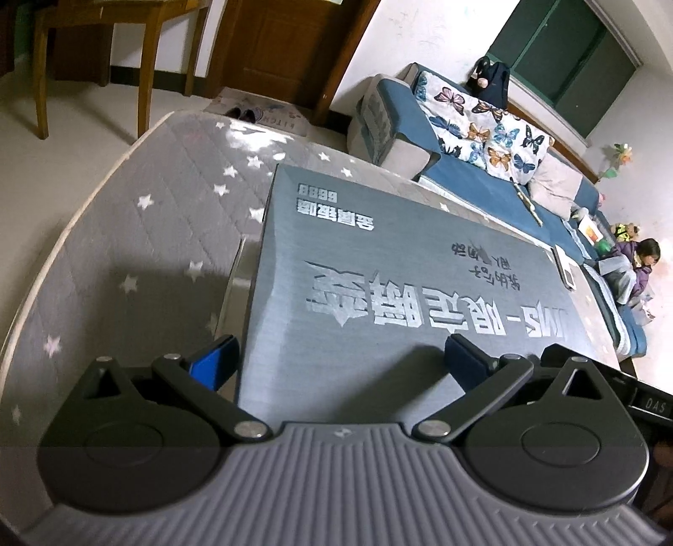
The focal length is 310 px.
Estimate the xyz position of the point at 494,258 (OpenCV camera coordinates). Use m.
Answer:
(0.106, -0.002, 0.203)

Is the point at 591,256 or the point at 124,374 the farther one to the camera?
the point at 591,256

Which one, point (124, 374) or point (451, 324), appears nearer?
point (124, 374)

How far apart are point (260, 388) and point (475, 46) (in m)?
2.25

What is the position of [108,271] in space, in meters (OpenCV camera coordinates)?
(-0.249, 0.010, 0.263)

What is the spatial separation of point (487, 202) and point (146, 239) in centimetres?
161.2

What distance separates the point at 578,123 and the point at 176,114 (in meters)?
3.84

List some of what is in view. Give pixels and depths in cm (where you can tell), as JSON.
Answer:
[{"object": "seated person", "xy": [635, 269]}, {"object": "star-patterned table cover", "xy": [147, 235], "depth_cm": 30.9}, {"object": "large grey-blue box", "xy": [400, 273], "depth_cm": 16.5}, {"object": "blue sofa", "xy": [463, 139], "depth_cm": 174.0}]

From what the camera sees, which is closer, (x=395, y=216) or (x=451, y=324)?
(x=451, y=324)

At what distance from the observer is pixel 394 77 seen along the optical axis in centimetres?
170.9

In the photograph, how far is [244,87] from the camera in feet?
6.39

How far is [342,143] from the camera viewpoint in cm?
198.9

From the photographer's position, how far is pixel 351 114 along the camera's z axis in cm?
196.2

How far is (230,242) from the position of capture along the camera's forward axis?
0.35 m

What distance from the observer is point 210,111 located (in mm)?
1686

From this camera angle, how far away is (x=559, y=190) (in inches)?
81.74

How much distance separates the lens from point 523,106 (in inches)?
91.36

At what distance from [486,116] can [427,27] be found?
26.96 inches
